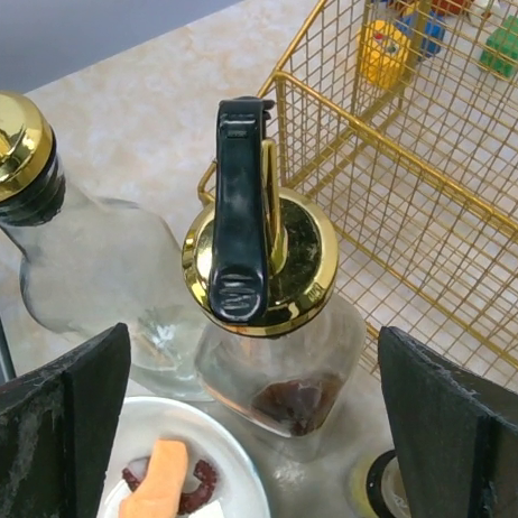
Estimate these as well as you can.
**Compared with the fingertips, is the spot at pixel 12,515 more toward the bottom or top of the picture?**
bottom

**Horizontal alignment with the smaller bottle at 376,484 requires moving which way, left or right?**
right

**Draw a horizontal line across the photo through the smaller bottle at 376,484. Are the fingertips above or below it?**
above

